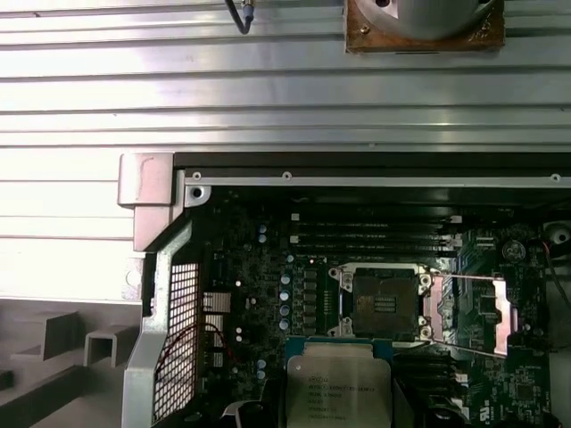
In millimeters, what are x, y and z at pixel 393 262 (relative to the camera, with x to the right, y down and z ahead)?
(99, 40, 322)

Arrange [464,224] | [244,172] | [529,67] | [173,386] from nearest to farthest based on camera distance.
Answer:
[244,172]
[173,386]
[464,224]
[529,67]

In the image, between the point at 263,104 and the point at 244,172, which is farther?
the point at 263,104

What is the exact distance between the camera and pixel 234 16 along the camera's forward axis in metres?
0.37

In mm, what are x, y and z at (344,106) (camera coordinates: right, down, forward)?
(60, -115, 361)

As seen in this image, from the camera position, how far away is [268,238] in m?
0.33

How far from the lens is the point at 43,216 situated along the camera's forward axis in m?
0.38

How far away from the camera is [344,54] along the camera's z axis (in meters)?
0.37

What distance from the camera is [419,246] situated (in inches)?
12.61

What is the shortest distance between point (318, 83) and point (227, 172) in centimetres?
21.9

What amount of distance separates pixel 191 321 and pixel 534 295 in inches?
11.84

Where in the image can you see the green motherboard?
(267, 284)

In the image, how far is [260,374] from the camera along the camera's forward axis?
12.51 inches

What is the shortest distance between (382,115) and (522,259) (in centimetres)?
18.6

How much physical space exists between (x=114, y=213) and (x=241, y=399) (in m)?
0.23

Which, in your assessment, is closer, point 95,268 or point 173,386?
point 173,386

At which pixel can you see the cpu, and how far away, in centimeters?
(338, 387), 13.3 centimeters

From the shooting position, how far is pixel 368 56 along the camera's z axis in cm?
36.4

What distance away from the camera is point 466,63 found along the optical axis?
0.35 meters
